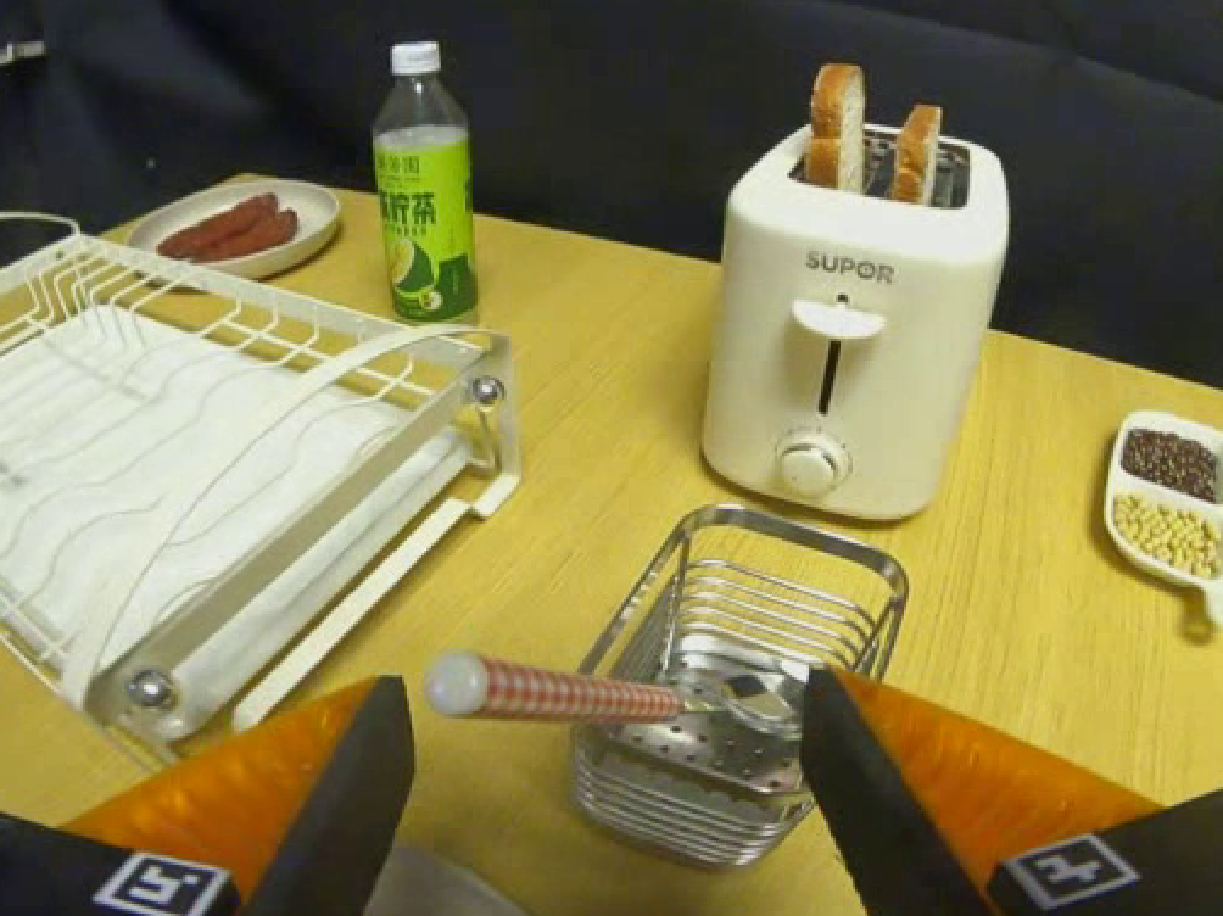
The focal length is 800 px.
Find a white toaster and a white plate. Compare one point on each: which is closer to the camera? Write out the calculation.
White toaster: at (853, 271), depth ≈ 30.0 cm
White plate: at (303, 198), depth ≈ 72.6 cm
Depths: 30.0 < 72.6
Closer to the camera: white toaster
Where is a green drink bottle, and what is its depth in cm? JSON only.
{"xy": [422, 130], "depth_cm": 44.5}
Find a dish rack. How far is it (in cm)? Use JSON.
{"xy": [171, 454], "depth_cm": 38.6}
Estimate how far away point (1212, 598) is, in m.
0.281
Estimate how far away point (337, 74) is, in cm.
75.4
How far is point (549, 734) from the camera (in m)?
0.270
